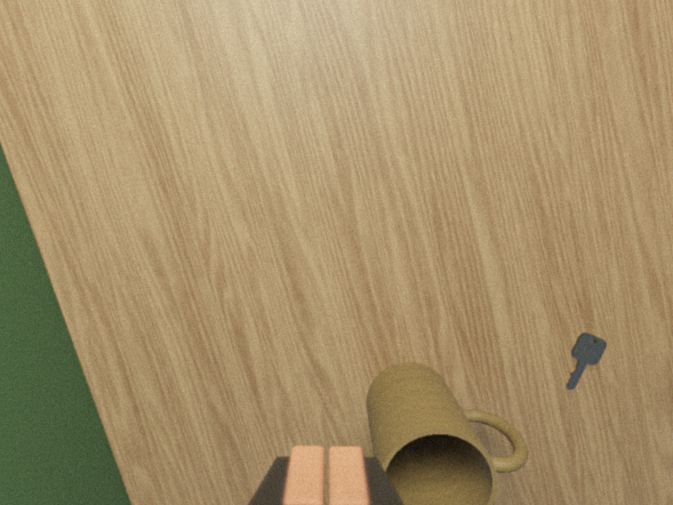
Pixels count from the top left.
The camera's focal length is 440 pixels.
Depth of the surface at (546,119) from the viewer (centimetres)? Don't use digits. thirty-six centimetres
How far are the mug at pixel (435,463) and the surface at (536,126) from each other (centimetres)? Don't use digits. twenty-eight centimetres
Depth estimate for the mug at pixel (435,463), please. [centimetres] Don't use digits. thirty-five centimetres
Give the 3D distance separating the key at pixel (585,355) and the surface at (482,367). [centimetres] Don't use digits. nine centimetres
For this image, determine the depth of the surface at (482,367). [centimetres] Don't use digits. thirty-nine centimetres
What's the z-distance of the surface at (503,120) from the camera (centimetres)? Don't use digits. thirty-six centimetres
